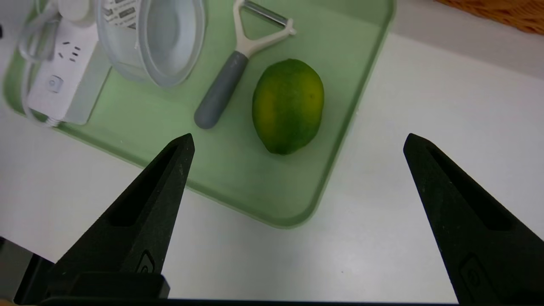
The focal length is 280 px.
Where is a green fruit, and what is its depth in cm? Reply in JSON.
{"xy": [287, 94], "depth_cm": 22.2}
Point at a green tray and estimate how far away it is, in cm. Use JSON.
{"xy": [269, 185], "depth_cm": 28.4}
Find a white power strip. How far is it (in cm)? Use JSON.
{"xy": [70, 77], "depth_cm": 28.2}
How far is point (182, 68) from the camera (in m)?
0.279
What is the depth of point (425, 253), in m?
0.265
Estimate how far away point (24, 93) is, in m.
0.301
